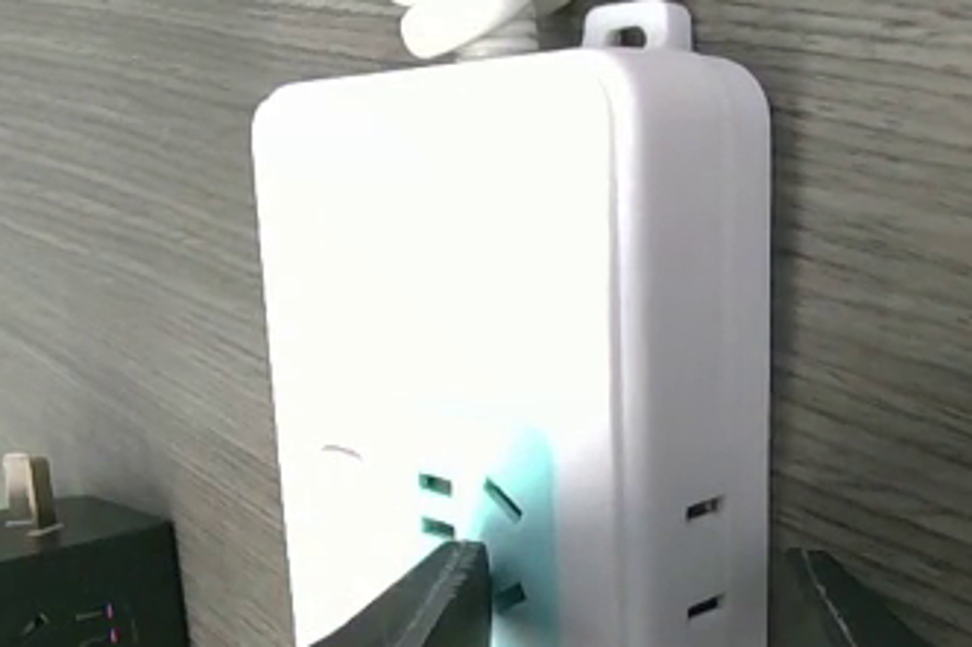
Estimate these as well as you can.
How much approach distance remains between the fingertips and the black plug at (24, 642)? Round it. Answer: Estimated 2 inches.
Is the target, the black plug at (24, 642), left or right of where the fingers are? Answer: Looks like left.
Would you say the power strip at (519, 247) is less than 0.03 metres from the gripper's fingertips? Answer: no
